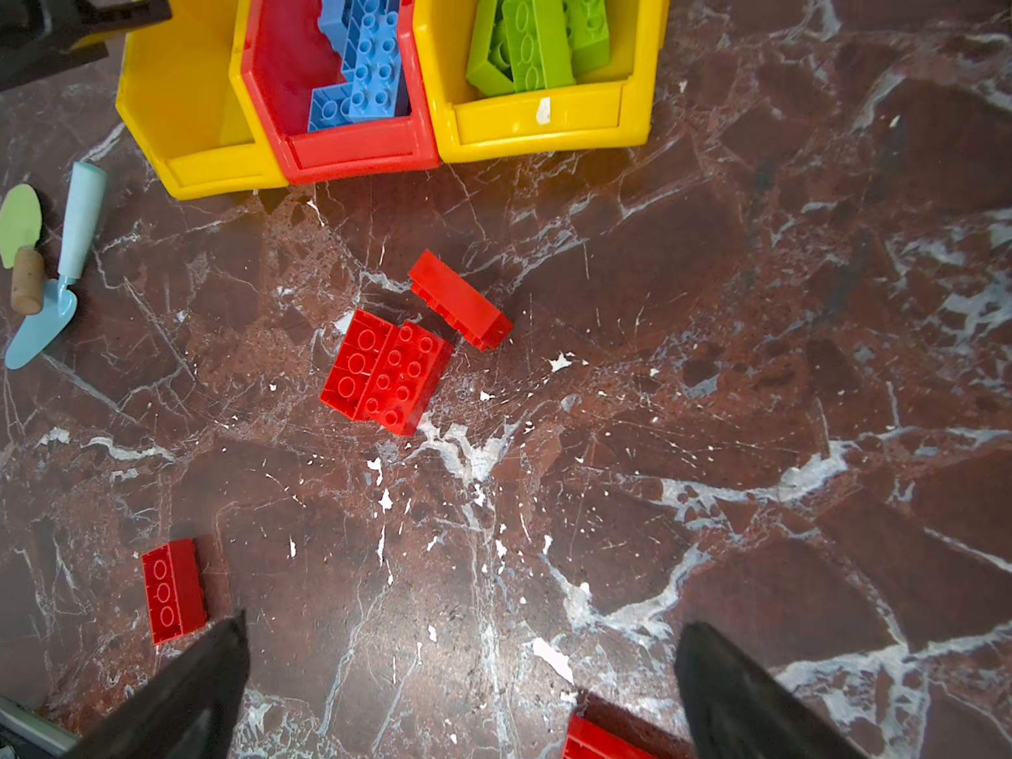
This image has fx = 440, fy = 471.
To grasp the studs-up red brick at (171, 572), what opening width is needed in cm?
4.0
